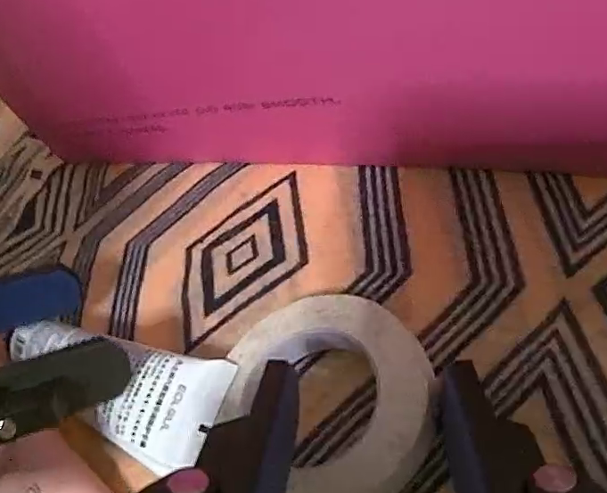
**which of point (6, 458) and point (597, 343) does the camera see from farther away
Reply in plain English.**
Point (6, 458) is farther.

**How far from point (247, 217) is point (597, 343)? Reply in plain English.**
12.3 cm

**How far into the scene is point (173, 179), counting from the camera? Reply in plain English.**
Close to 22.7 cm.

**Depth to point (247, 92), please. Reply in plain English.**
Looks like 17.1 cm.

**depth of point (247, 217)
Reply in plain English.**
Roughly 19.2 cm.

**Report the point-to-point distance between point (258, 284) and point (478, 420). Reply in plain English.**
My estimate is 9.3 cm.

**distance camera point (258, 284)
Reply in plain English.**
17.1 cm.

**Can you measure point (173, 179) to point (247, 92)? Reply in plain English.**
Around 7.0 cm.

